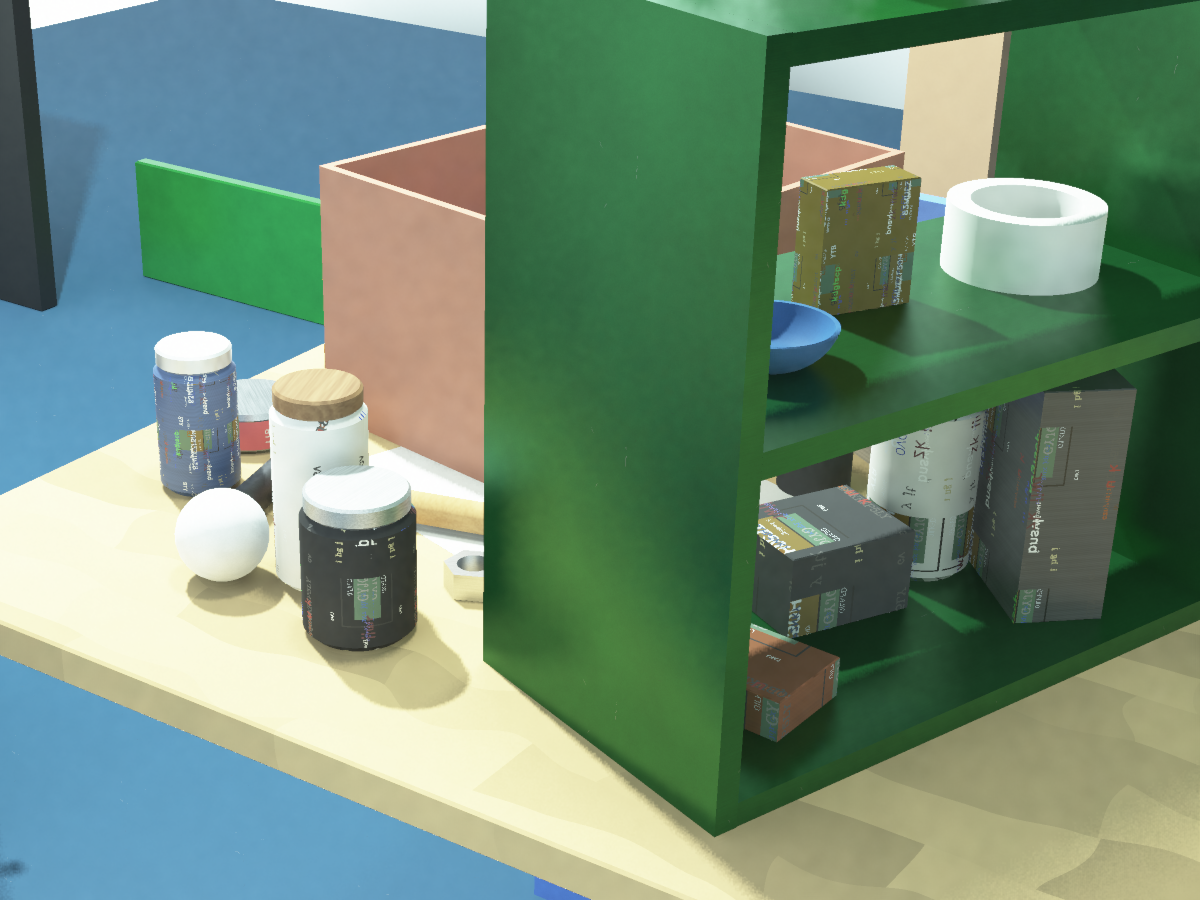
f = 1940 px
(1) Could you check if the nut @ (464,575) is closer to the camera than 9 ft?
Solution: Yes
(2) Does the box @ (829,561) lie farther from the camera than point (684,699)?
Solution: Yes
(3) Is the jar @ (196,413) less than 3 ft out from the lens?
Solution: No
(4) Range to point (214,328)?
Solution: The camera is 14.1 ft from point (214,328).
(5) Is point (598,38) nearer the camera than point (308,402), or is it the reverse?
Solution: It's point (598,38).
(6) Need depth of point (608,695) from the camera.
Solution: Looks like 3.9 ft.
